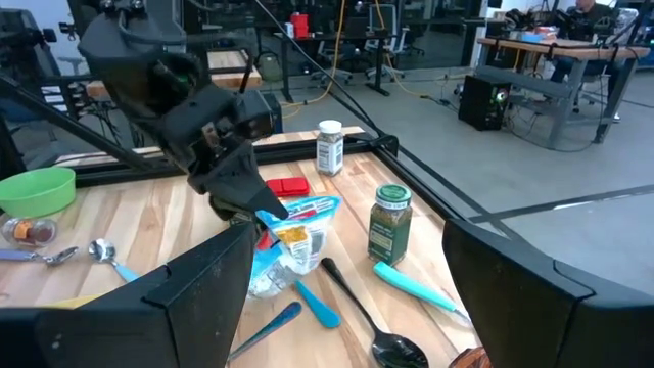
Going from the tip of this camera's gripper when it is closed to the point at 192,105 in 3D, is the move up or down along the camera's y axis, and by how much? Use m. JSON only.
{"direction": "up", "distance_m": 0.078}

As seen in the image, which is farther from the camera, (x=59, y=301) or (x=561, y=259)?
(x=561, y=259)

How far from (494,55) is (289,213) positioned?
3.862m

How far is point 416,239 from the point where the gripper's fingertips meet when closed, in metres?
0.429

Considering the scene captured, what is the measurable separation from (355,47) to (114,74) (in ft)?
16.562

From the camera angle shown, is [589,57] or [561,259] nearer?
[561,259]

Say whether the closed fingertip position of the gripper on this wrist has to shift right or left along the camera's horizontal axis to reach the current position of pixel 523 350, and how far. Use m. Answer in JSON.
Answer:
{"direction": "right", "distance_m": 0.036}

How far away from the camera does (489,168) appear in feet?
8.862

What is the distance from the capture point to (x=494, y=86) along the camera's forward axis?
10.559 feet

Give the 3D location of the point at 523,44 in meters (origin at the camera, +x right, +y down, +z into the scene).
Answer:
(1.815, -1.262, 3.020)

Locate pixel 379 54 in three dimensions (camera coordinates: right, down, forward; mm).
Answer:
(769, -1814, 4723)

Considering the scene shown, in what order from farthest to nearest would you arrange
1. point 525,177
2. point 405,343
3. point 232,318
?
point 525,177 → point 405,343 → point 232,318

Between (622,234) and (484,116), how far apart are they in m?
1.730

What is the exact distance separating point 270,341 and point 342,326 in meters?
0.082

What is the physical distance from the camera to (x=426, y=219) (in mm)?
560

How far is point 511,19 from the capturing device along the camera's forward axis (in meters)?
3.390

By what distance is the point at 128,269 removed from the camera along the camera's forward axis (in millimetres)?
446

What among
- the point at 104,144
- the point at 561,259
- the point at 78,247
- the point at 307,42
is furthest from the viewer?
the point at 307,42

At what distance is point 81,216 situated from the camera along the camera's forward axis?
0.567 meters

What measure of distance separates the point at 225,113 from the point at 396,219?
250mm

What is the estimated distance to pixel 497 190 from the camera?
238.1 cm

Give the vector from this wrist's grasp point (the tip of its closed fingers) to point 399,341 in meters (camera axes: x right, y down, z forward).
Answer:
(0.064, 0.143, 0.227)

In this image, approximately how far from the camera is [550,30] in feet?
9.994

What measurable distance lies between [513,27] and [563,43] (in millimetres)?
674

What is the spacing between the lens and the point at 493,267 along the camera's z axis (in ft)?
0.286

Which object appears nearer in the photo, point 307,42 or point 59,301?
point 59,301

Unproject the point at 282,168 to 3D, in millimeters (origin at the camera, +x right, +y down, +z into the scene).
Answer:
(-94, -31, 734)
